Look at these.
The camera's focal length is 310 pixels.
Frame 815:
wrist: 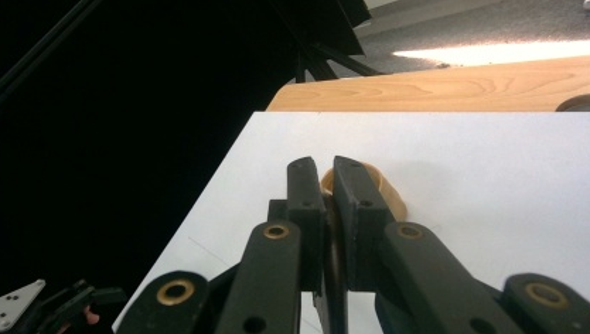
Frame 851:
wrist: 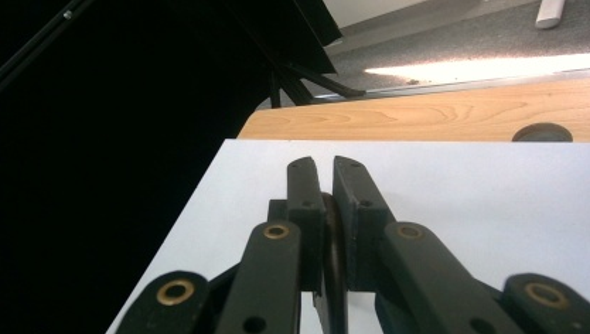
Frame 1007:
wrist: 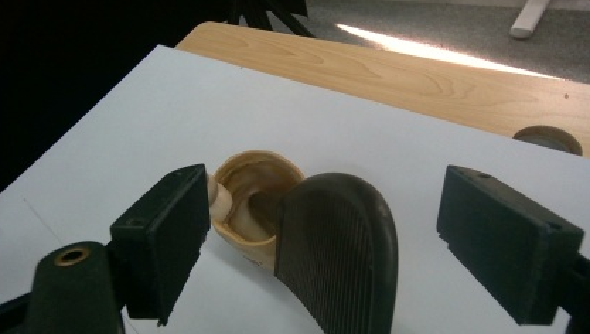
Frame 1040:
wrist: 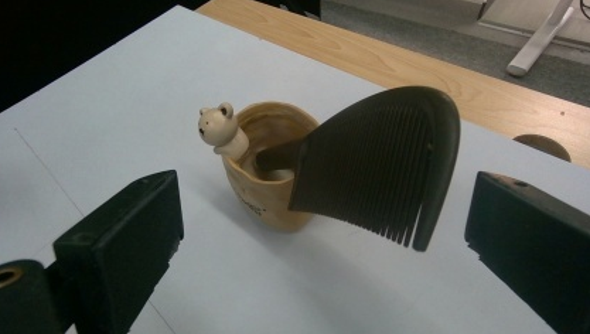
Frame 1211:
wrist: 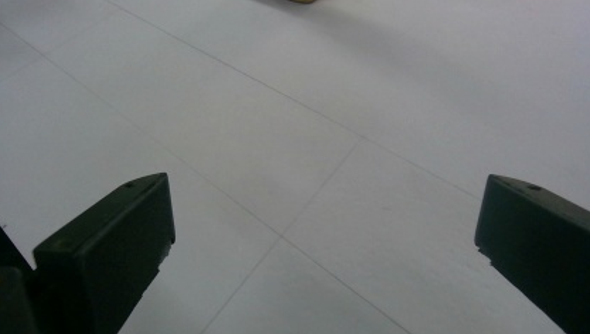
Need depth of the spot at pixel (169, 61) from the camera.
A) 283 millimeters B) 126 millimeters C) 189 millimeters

A

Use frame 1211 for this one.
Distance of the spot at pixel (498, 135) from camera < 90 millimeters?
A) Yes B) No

B

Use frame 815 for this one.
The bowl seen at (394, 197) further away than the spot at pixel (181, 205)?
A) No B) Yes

A

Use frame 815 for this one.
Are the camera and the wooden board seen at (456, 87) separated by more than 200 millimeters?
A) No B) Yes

B

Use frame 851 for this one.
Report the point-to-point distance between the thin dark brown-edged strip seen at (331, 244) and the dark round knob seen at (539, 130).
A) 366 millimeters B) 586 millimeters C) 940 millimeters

A

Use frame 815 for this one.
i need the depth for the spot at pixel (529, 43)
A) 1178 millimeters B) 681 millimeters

A

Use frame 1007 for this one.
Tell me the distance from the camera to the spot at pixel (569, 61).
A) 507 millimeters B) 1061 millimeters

B

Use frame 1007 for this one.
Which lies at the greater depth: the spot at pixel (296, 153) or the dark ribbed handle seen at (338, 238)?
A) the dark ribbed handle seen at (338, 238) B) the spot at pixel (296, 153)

B

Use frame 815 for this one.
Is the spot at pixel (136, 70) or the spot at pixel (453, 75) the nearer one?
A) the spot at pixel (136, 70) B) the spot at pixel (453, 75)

B

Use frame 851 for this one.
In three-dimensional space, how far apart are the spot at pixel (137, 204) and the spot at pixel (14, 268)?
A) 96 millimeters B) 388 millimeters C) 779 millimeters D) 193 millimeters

B

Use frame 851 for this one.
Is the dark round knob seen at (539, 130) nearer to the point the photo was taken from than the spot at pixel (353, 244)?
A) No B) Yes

A

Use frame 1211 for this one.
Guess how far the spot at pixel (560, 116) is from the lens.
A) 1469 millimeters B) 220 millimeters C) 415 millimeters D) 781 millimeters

B

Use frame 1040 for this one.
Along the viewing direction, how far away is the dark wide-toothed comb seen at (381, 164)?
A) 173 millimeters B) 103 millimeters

B

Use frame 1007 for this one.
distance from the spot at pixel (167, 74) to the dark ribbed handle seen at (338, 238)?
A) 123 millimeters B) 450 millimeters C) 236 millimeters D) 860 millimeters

B

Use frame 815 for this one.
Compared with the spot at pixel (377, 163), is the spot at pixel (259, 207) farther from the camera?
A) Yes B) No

A

